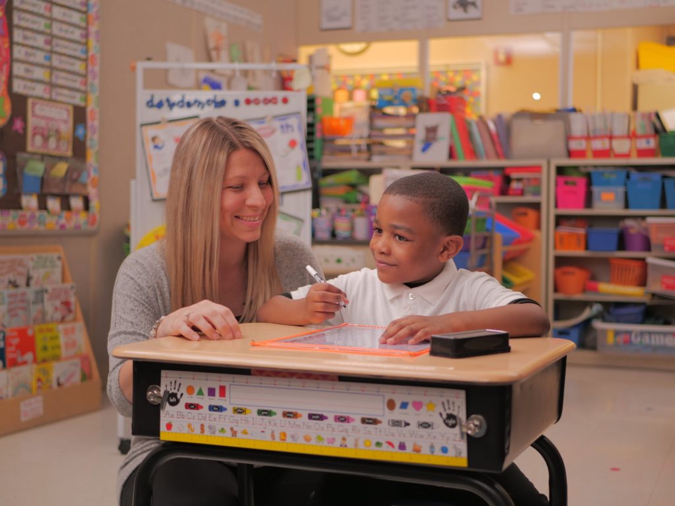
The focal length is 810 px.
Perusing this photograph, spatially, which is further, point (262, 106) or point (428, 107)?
point (428, 107)

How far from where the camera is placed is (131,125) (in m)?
4.49

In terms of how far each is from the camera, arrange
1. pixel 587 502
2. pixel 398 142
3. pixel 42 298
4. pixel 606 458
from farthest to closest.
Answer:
pixel 398 142 → pixel 42 298 → pixel 606 458 → pixel 587 502

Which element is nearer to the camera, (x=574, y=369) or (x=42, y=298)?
(x=42, y=298)

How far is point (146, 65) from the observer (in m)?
3.24

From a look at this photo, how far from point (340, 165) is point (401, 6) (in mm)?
1430

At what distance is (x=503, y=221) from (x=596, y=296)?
89 cm

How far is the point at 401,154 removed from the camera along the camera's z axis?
584 centimetres

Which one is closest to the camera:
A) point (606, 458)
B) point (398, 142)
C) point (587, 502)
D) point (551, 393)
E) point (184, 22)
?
point (551, 393)

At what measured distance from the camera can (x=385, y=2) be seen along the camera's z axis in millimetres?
6352

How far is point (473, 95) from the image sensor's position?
20.7ft

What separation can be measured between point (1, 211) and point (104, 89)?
3.30 ft

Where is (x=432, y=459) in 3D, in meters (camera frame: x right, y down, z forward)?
(0.12, 0.26, 1.03)

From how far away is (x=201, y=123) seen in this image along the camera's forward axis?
1.75 metres

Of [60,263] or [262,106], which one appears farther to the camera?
[60,263]

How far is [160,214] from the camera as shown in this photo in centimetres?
319

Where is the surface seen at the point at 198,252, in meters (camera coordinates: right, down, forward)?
(-0.29, 0.00, 1.70)

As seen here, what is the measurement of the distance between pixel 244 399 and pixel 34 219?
302 cm

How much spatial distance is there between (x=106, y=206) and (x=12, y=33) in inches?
40.3

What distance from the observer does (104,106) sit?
4.30 meters

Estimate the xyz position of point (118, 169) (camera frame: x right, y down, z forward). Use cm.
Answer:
(-119, -45, 441)

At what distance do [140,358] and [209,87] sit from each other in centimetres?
408

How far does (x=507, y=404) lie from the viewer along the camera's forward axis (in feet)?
3.30
